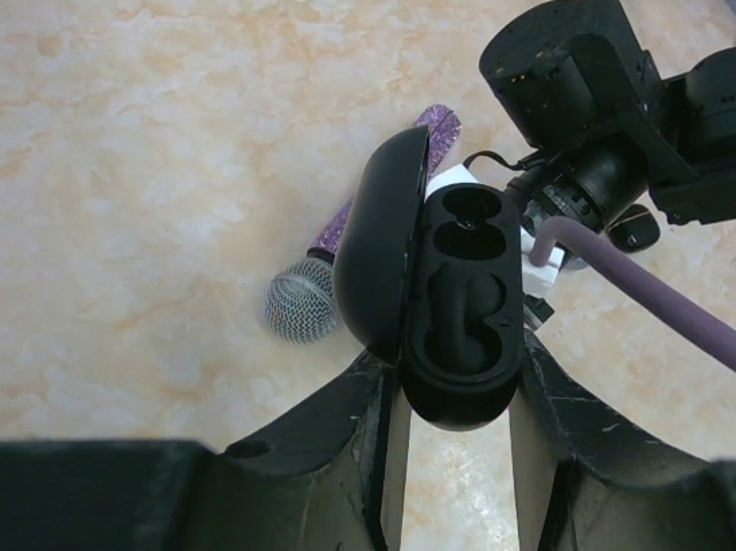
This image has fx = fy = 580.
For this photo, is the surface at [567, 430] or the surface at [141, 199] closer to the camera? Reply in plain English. That would be the surface at [567, 430].
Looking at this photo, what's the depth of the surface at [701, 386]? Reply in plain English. I'd estimate 48.4 cm.
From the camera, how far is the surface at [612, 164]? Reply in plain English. It's roughly 29.2 cm from the lens.
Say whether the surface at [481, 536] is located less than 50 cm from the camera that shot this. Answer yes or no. yes
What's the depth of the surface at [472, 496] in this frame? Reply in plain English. Close to 39.8 cm.
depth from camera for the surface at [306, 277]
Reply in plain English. The depth is 37.9 cm.
